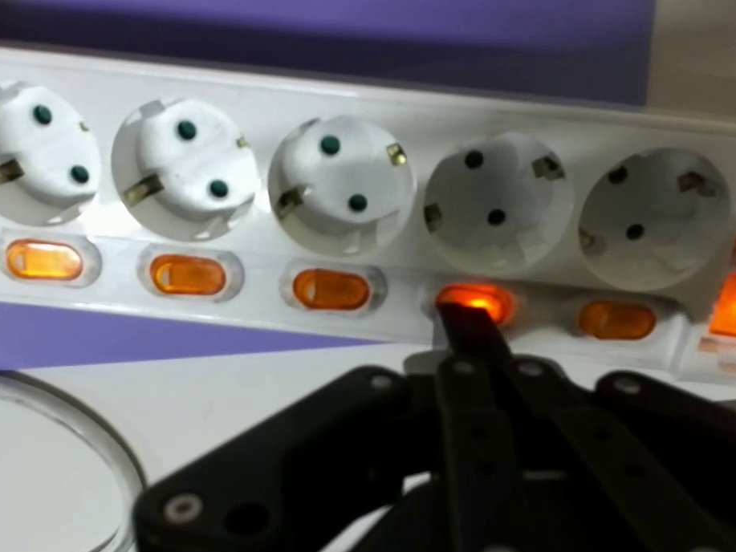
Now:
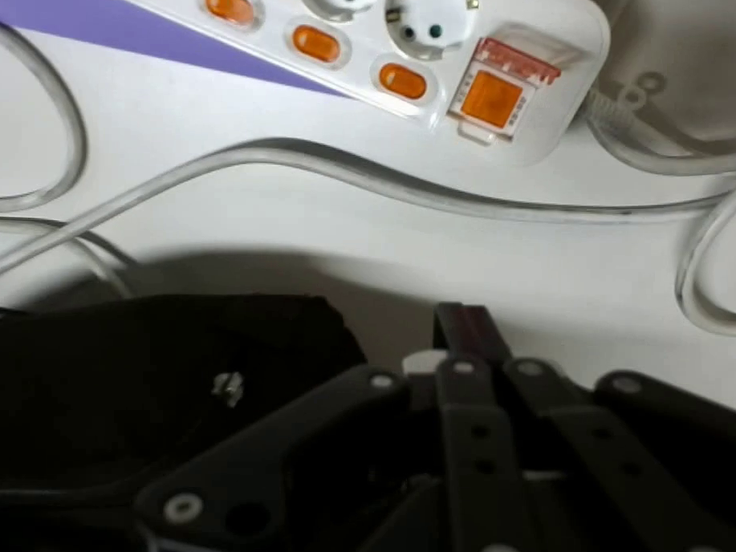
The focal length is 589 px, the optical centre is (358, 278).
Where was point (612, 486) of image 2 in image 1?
on the gripper
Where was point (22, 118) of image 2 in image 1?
[54, 476]
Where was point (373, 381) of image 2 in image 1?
on the gripper
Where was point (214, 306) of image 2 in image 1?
out of view
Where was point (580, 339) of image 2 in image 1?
out of view
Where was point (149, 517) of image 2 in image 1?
on the gripper
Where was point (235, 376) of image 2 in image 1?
out of view
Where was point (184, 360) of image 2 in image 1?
out of view
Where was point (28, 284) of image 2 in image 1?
out of view
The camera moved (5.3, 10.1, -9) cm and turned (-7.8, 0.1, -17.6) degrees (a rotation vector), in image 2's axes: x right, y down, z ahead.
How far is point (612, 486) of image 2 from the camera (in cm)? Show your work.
In image 1: it moves with the camera, so can't triangulate
Depth by eye ≈ 8.5 cm
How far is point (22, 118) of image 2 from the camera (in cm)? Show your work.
In image 1: (54, 476)
Lens distortion: small
Without the rotation = (54, 476) rotated by (7.8, -0.1, 17.6) degrees = (28, 294)
Parallax in y = 294 − 118 = 176 px
Pixels from centre = 294 − 278 = 16 px
Depth = (focal length × move down − pixels from centre × move ahead) / parallax = (589 × 10.1 − 16 × (-9)) / 176 = (5948.9 − (-144)) / 176 = 6092.9 / 176 = 34.6 cm
